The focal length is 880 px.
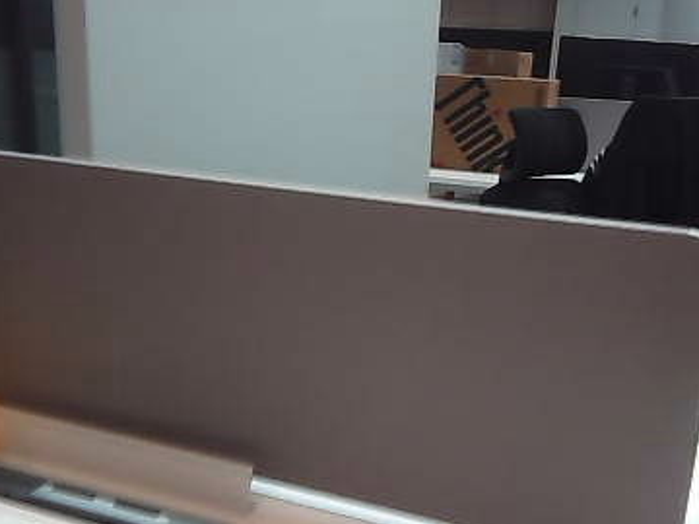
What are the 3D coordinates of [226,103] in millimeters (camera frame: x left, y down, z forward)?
(351, -449, 2578)

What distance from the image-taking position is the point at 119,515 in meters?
0.910

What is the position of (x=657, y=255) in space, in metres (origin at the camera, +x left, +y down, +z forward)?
(-0.257, -0.006, 0.734)

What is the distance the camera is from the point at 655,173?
105.69 inches

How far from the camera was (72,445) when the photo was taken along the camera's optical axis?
997 millimetres

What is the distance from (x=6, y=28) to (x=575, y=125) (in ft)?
6.869

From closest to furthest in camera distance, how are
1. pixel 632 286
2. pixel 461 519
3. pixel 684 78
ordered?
1. pixel 632 286
2. pixel 461 519
3. pixel 684 78

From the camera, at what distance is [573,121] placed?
2.016 m

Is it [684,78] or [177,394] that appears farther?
[684,78]

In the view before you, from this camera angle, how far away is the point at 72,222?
0.958 metres

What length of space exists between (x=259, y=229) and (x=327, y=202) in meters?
0.079

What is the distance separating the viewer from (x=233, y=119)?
2.593 metres

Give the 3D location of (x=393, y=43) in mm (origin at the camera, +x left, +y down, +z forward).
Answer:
(-132, -649, 2702)

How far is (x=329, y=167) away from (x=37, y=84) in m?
1.202

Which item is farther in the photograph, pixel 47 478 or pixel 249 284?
pixel 47 478

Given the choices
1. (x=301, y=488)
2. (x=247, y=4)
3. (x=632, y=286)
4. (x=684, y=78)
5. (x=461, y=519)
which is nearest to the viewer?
(x=632, y=286)

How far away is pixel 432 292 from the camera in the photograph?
2.679ft

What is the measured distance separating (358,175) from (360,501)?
1924mm

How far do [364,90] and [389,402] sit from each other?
1958mm

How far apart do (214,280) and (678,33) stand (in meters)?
5.574

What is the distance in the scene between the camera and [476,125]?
3.245 metres

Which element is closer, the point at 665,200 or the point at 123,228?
the point at 123,228

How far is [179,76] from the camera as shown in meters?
2.518
